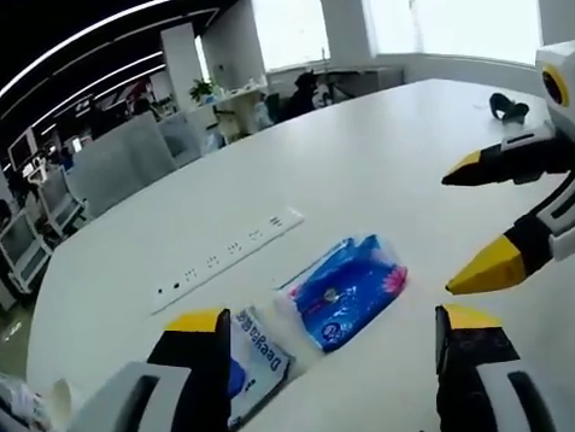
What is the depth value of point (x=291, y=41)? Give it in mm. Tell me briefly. Point (x=291, y=41) sits 3067 mm from the camera.
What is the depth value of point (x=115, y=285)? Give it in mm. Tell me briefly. Point (x=115, y=285) sits 403 mm from the camera.
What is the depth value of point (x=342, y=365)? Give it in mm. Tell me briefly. Point (x=342, y=365) sits 214 mm from the camera.
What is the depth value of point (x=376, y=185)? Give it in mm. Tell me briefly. Point (x=376, y=185) sits 453 mm from the camera.
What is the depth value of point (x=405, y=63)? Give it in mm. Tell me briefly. Point (x=405, y=63) sits 1895 mm from the camera.
